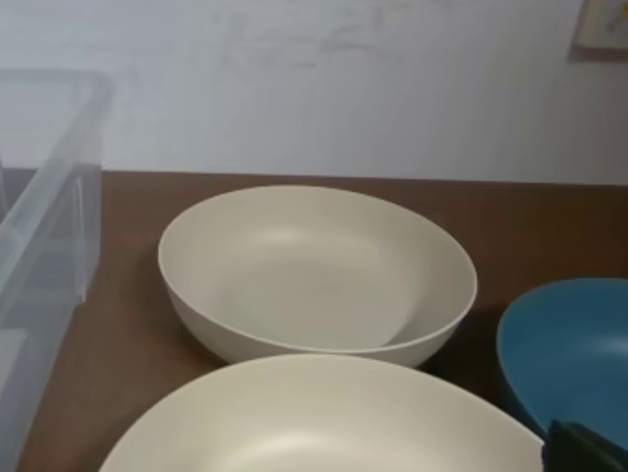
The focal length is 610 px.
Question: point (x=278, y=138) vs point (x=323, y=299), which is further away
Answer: point (x=278, y=138)

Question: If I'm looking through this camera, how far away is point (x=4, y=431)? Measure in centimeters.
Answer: 25.1 cm

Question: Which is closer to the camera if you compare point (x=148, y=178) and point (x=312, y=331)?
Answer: point (x=312, y=331)

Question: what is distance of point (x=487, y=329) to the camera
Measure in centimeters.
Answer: 42.7 cm

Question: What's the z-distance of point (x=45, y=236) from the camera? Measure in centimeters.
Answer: 26.7 cm

